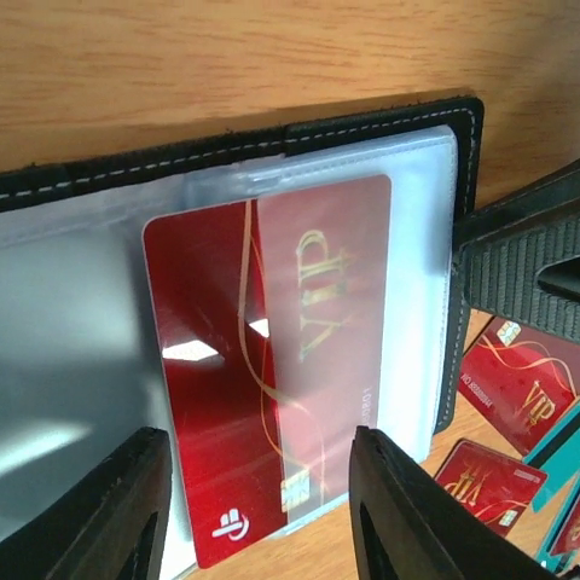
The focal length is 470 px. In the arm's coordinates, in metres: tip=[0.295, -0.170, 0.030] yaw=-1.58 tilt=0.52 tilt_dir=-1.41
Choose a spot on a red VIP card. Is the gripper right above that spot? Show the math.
Red VIP card: at (267, 284)
Going straight down, the gripper lands at: (240, 429)
Error right in the image: about 0.006 m
Error up in the image: about 0.033 m
Image right, in the arm's axes = (cos(yaw), sin(yaw)) = (cos(-1.58), sin(-1.58)) = (-0.009, -1.000)
Image up, in the arm's axes = (-sin(yaw), cos(yaw)) = (1.000, -0.009)
Move = error right * image right + error up * image up = 0.006 * (-0.009, -1.000) + 0.033 * (1.000, -0.009) = (0.033, -0.006) m
Target = tip + move = (0.295, -0.170) + (0.033, -0.006) = (0.328, -0.176) m
Distance to move = sqrt(0.033^2 + (-0.006)^2) = 0.034 m
Lined up (within 0.02 m)? 0.034 >= 0.02, so no
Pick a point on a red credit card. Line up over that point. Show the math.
Red credit card: at (576, 532)
Going straight down, the gripper lands at: (240, 429)
Error right in the image: about 0.217 m
Error up in the image: about -0.159 m
Image right, in the arm's axes = (cos(yaw), sin(yaw)) = (cos(-1.58), sin(-1.58)) = (-0.009, -1.000)
Image up, in the arm's axes = (-sin(yaw), cos(yaw)) = (1.000, -0.009)
Move = error right * image right + error up * image up = 0.217 * (-0.009, -1.000) + (-0.159) * (1.000, -0.009) = (-0.161, -0.216) m
Target = tip + move = (0.295, -0.170) + (-0.161, -0.216) = (0.134, -0.386) m
Distance to move = sqrt((-0.161)^2 + (-0.216)^2) = 0.269 m
Already lined up (within 0.02 m)? 0.269 >= 0.02, so no
